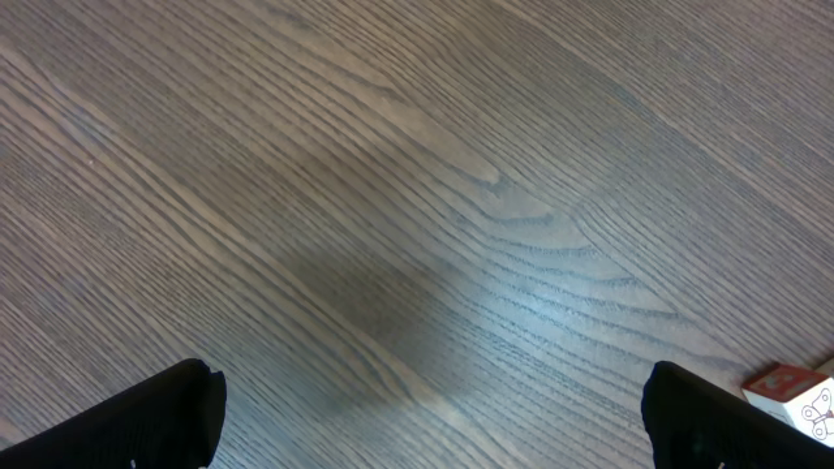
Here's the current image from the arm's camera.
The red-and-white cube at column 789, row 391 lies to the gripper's right.
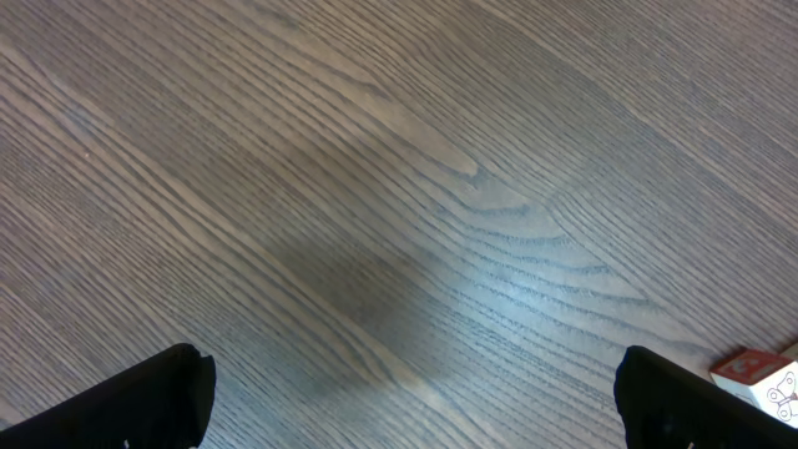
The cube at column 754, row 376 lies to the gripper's right.
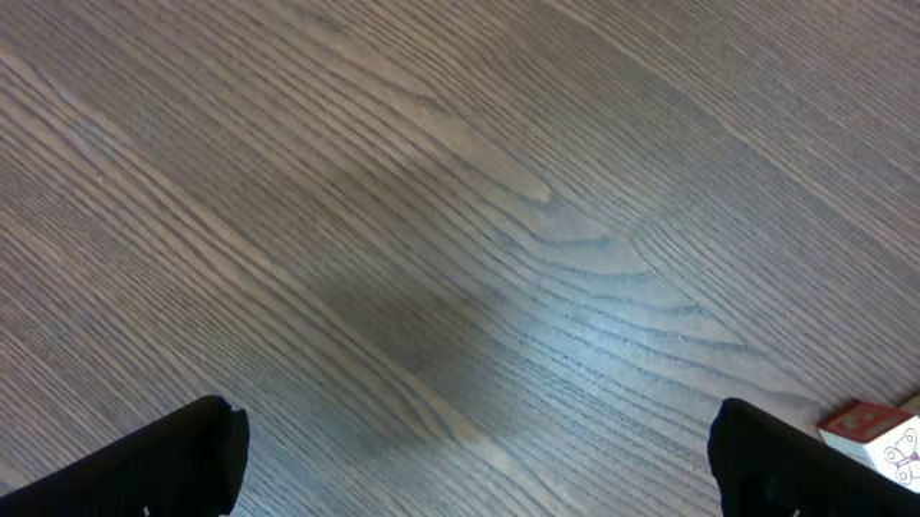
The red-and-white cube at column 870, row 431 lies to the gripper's right.
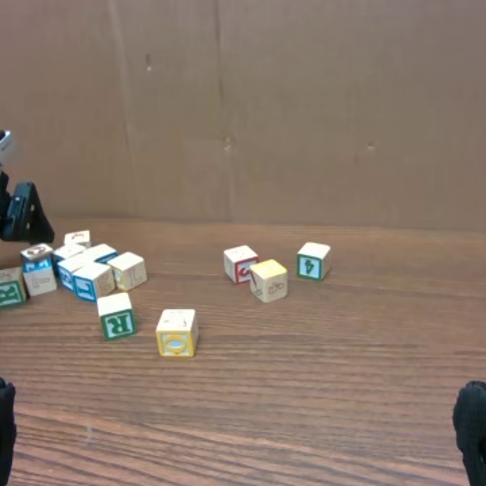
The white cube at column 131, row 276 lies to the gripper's left.
